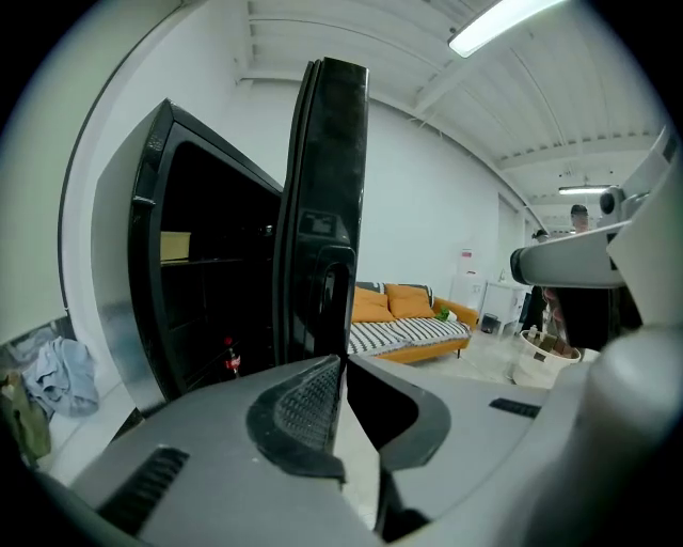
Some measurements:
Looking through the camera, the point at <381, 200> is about 151cm away.
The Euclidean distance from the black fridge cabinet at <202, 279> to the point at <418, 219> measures 190cm.
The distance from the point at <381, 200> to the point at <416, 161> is 72cm.
